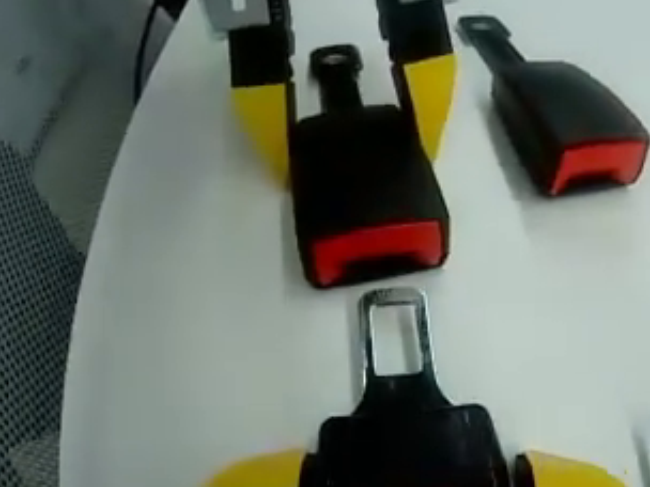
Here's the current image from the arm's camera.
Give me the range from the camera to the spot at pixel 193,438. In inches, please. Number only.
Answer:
5.4
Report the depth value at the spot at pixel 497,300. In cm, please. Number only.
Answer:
15.4
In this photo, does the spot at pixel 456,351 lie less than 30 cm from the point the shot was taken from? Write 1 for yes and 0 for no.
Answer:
1
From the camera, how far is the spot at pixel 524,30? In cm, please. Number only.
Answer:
26.0
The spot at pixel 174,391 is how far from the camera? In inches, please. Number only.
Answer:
5.9
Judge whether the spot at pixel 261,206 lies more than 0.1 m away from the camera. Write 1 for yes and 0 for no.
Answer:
1
